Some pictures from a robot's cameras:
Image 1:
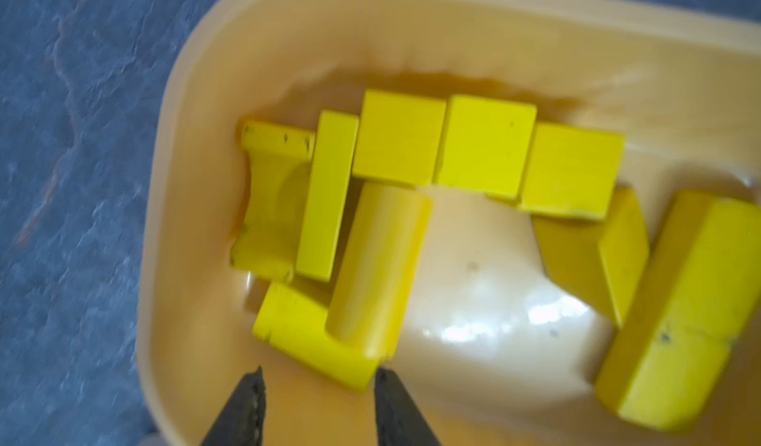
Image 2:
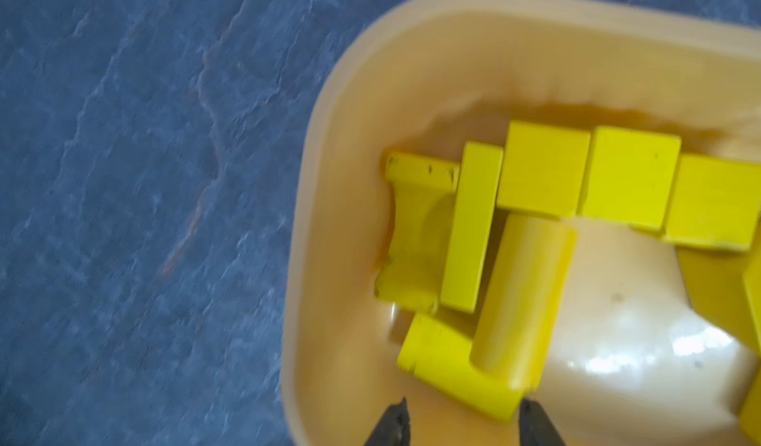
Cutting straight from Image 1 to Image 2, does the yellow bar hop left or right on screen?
right

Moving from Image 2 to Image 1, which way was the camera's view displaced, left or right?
right

